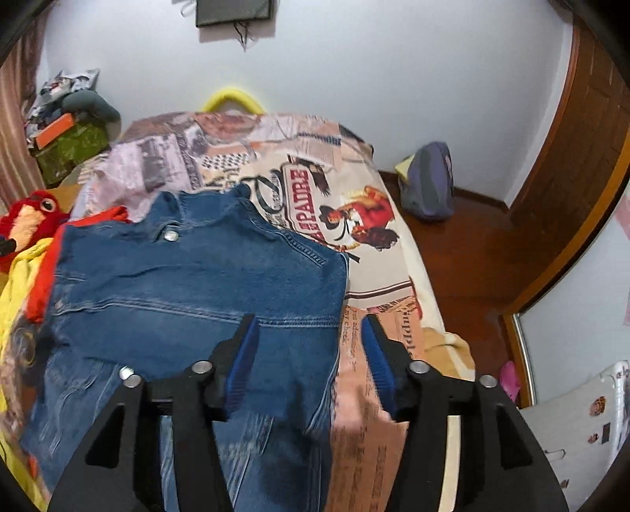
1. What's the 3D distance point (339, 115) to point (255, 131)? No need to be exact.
Straight line: 81 cm.
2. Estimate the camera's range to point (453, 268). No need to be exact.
It's 107 cm away.
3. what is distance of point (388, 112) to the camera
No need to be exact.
Maybe 112 cm.
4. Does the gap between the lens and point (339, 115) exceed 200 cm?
No
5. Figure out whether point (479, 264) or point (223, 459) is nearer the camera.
It's point (223, 459).
